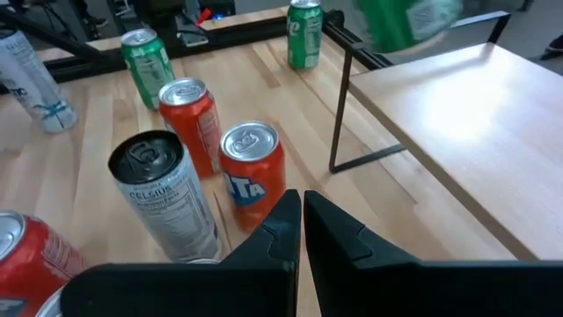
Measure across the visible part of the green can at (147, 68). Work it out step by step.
True size ~ 6.2 cm
Edge pixels: (132, 75), (168, 59)
Size in pixels = sqrt((168 - 132)**2 + (75 - 59)**2) = 39 px
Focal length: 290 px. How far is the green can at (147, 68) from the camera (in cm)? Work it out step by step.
Distance from the camera = focal length * true size / size in pixels = 290 * 6.2 / 39 = 46.1 cm
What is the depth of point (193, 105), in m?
0.319
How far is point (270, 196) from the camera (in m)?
0.288
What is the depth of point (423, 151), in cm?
21.9
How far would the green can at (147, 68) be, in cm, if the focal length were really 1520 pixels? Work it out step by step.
Distance from the camera = focal length * true size / size in pixels = 1520 * 6.2 / 39 = 241.6 cm
